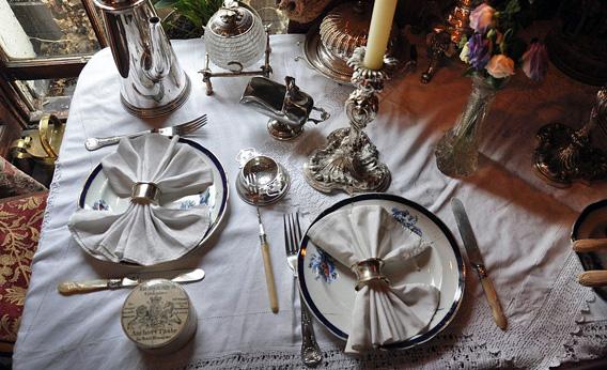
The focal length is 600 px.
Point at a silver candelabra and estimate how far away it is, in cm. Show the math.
Location: (352, 141)
Opposite edges: (340, 189), (364, 47)
Size in the image = √((364 - 340)² + (189 - 47)²) = 144 px
Real size ≈ 22.0 cm
Distance = focal length × real size / size in the image = 600 × 22.0 / 144 = 91.7 cm
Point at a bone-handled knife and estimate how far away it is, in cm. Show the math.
Location: (128, 281)
Opposite edges: (57, 289), (203, 273)
Size in the image = √((203 - 57)² + (289 - 273)²) = 147 px
Real size ≈ 19.9 cm
Distance = focal length × real size / size in the image = 600 × 19.9 / 147 = 81.2 cm
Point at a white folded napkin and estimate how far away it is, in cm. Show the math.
Location: (377, 296)
Opposite edges: (351, 207), (403, 339)
Size in the image = √((403 - 351)² + (339 - 207)²) = 142 px
Real size ≈ 18.8 cm
Distance = focal length × real size / size in the image = 600 × 18.8 / 142 = 79.4 cm
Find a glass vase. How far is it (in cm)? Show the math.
Location: (466, 133)
Opposite edges: (449, 175), (485, 79)
Size in the image = √((485 - 449)² + (175 - 79)²) = 103 px
Real size ≈ 15.6 cm
Distance = focal length × real size / size in the image = 600 × 15.6 / 103 = 90.9 cm
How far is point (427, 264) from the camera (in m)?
0.81
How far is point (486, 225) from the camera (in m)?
0.87
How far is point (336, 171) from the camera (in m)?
0.91
